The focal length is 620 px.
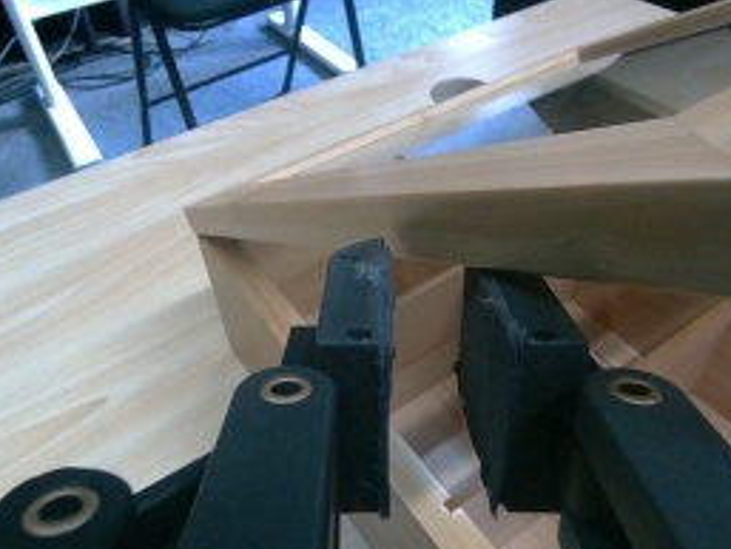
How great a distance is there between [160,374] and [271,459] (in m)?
0.25

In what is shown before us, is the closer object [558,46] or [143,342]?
[143,342]

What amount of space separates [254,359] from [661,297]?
172mm

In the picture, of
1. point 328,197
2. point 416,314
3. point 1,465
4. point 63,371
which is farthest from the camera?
point 63,371

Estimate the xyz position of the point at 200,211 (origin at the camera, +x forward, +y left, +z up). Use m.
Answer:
(0.237, 0.063, 0.024)

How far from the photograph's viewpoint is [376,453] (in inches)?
3.16

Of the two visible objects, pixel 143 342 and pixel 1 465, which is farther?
pixel 143 342

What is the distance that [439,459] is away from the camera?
0.823 ft

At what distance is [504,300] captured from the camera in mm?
86

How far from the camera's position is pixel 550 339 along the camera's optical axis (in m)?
0.08

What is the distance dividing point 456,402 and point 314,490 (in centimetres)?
22.0

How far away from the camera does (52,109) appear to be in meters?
1.63

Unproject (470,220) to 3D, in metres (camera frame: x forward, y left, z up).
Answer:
(0.095, -0.016, 0.008)

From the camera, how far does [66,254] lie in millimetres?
360

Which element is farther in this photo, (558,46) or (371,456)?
(558,46)

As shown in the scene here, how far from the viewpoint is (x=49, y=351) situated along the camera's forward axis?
30.8cm

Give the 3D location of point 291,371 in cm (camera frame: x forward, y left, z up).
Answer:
(7.5, 0.9, -1.2)

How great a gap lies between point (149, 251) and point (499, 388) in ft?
1.02

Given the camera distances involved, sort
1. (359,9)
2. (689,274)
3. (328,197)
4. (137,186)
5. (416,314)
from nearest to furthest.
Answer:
(689,274), (328,197), (416,314), (137,186), (359,9)

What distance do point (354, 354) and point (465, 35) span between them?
0.52m

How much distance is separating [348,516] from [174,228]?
0.21 metres

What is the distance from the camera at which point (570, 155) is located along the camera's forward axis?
0.09 meters

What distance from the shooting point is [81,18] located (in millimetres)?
1846
